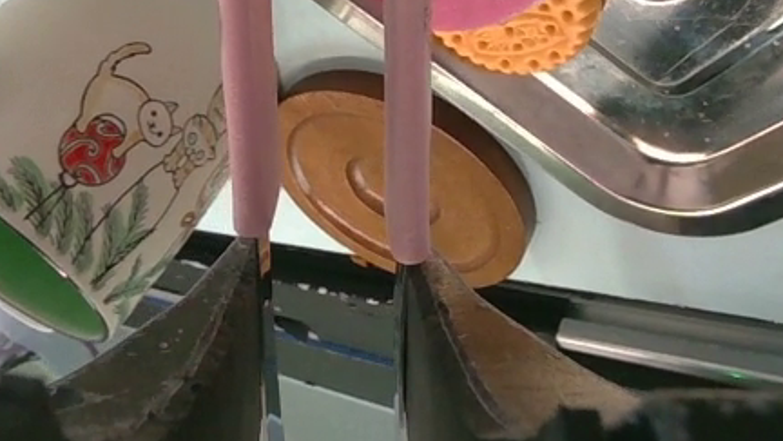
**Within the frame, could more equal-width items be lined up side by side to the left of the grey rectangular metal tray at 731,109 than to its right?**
Yes

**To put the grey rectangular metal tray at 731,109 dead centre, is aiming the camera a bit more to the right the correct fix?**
Yes

